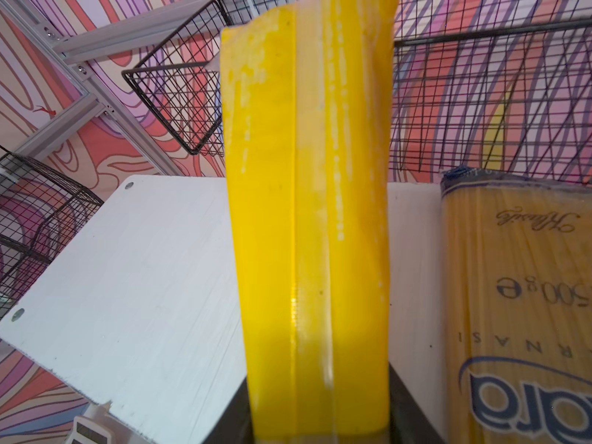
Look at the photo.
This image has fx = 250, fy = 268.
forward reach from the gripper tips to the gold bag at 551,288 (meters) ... 0.022
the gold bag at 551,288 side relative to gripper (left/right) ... right
